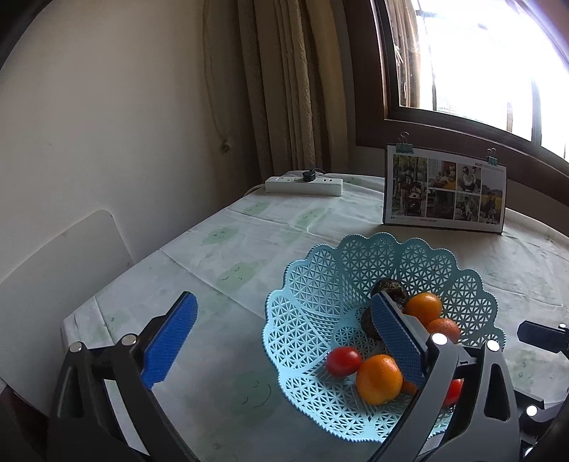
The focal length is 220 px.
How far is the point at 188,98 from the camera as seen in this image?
579mm

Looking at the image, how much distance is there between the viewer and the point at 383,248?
23.7 centimetres

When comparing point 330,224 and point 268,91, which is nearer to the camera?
point 330,224

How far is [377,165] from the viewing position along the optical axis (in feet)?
2.569

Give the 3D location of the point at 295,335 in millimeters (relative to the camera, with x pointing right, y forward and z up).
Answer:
(11, 176, -89)

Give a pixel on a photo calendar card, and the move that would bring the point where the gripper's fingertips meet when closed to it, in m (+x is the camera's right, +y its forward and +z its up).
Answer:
(445, 190), offset (0.297, 0.185, 0.114)

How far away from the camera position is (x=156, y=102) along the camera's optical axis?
0.497 meters

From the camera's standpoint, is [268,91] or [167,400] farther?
[268,91]

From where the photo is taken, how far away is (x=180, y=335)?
87 millimetres

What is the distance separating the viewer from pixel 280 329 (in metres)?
0.169

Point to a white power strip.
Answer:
[304, 184]

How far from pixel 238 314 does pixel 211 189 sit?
2.057ft

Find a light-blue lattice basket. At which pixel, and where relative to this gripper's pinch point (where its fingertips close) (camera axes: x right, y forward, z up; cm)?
(313, 280), offset (3.2, 9.0, -1.4)

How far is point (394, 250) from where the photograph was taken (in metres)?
0.233

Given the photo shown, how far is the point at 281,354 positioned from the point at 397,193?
327mm

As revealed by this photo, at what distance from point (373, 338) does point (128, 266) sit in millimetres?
676

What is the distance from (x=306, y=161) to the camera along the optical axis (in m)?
0.766

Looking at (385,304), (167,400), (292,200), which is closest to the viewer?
(385,304)

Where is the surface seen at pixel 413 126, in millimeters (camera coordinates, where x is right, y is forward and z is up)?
(474, 623, 389)

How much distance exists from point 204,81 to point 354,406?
88.0 cm
